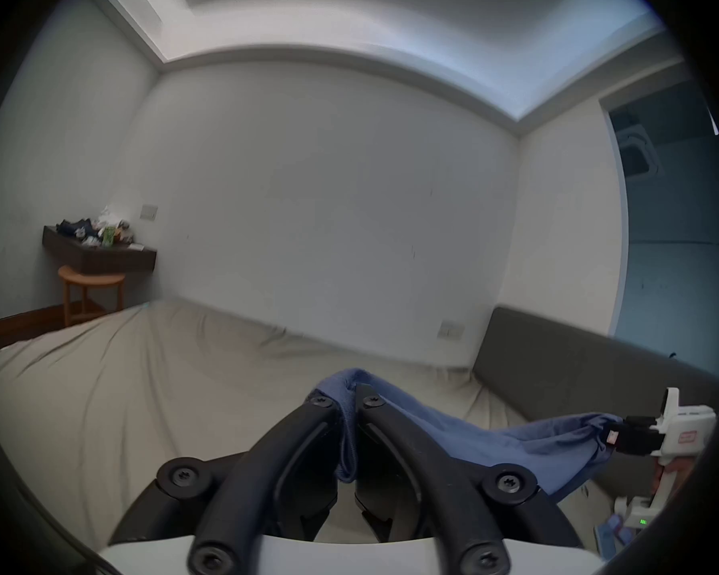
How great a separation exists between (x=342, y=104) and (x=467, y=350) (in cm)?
180.3

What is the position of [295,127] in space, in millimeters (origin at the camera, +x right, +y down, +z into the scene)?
(-383, -980, 1136)

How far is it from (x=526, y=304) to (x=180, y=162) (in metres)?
2.375

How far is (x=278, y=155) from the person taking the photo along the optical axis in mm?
1147

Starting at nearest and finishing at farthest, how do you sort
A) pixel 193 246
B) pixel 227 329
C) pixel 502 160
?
pixel 227 329, pixel 193 246, pixel 502 160

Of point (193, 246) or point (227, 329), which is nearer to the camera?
point (227, 329)

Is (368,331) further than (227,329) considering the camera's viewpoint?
Yes

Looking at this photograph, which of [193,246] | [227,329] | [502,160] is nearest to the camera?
[227,329]

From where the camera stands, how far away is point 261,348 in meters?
0.953

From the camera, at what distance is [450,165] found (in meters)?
1.252

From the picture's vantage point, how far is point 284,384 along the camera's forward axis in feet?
2.425

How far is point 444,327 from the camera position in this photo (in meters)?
1.350

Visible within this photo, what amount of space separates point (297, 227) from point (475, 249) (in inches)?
42.96

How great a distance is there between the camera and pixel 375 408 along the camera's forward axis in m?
0.082

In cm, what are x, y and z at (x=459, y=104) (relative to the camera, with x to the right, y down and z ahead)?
(74.6, -133.0, 121.2)

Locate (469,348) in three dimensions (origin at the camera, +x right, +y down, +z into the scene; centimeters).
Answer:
(73.4, 40.7, 138.2)

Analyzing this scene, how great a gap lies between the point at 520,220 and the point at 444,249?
2.068 feet

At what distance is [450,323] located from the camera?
135.1cm

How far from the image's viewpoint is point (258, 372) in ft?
2.488

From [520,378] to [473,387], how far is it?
0.937 ft

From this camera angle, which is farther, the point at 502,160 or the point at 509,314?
the point at 502,160

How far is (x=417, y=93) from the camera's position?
1183 mm

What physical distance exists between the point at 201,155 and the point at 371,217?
47.26 inches
